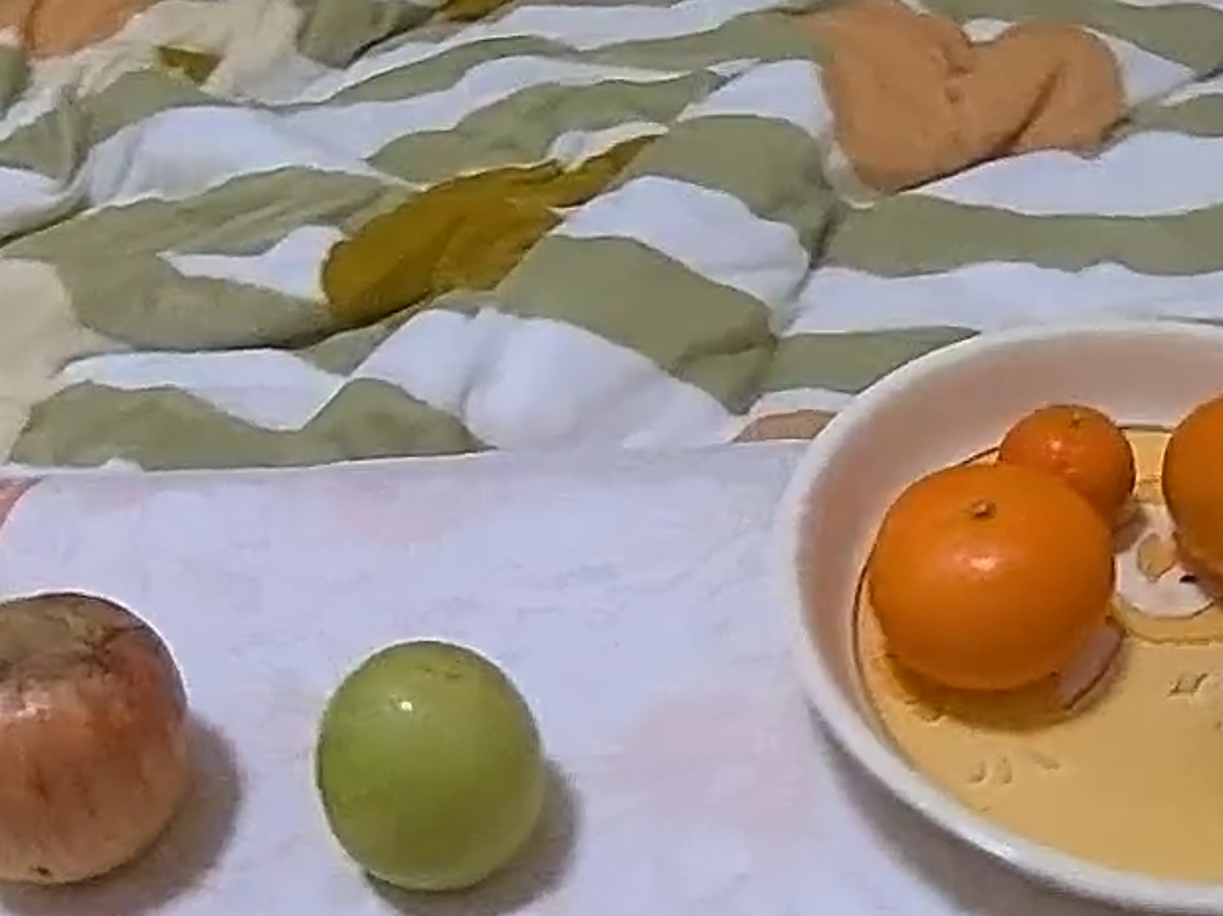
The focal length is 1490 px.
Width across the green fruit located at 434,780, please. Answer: About 5.1 cm
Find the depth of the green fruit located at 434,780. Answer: About 30.7 cm
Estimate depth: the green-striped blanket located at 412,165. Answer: About 91.8 cm
